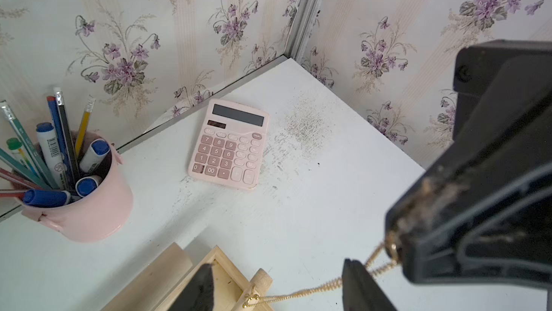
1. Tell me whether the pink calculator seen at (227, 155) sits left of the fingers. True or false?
True
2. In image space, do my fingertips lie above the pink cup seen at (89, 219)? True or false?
False.
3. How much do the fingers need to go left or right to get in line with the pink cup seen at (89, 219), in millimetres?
I need to move sideways to line up with the pink cup seen at (89, 219), and the move is 227 millimetres left.
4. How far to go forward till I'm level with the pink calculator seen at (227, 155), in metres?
In the gripper's forward direction, the gap from the tips to the pink calculator seen at (227, 155) measures 0.321 metres.
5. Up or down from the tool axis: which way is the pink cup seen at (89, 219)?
In the end effector's frame, the vertical direction toward the pink cup seen at (89, 219) is down.
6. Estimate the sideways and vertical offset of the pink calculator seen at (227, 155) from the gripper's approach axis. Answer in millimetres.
The alignment correction needed for the pink calculator seen at (227, 155) in the end effector's frame is 96 millimetres left and 153 millimetres down.
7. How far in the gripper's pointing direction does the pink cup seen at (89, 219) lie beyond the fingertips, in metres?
The forward distance from the fingertips along the gripper's axis to the pink cup seen at (89, 219) is 0.159 metres.
